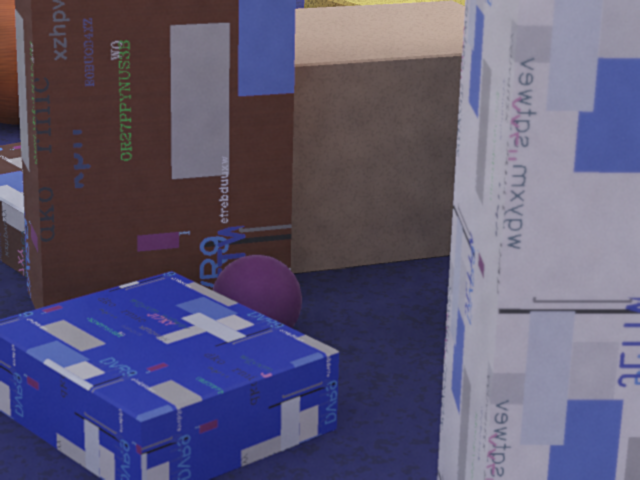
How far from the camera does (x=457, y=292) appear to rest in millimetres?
380

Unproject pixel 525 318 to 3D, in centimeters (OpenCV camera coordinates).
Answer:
(4.4, 1.7, 32.4)

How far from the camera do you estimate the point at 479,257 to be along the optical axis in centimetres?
34.7

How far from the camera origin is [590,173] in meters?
0.313

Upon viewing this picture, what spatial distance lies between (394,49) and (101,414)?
0.715ft

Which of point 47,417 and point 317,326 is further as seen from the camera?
point 317,326

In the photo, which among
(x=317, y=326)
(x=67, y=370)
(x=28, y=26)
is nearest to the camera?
(x=67, y=370)

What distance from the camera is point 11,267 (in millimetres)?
579

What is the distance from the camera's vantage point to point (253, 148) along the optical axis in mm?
527

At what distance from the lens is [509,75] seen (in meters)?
0.310

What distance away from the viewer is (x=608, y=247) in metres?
0.319

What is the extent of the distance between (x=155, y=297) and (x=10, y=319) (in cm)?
4.7

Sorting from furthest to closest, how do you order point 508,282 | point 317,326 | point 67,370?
point 317,326, point 67,370, point 508,282

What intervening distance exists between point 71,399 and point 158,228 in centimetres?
10.7

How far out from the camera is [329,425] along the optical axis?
0.458m

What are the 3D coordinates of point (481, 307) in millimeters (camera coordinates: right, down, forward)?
(36, 15, 344)

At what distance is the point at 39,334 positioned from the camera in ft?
1.499

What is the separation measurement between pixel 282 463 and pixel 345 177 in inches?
6.37

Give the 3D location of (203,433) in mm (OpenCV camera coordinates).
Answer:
(-32, 54, 424)

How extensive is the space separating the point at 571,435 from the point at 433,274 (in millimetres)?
253

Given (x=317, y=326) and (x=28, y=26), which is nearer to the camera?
(x=28, y=26)

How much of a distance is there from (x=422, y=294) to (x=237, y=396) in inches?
6.01
